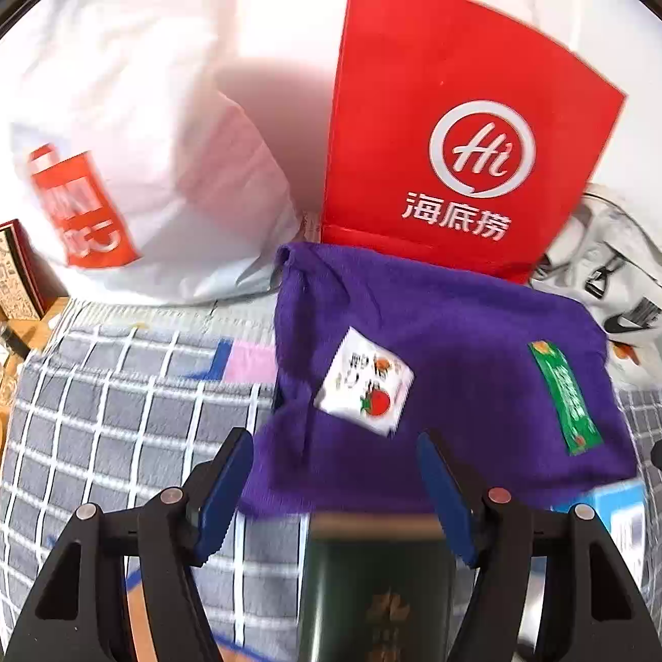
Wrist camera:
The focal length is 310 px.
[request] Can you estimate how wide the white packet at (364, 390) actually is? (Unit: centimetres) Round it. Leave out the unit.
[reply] 6
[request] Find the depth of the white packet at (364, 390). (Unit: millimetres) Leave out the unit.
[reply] 227
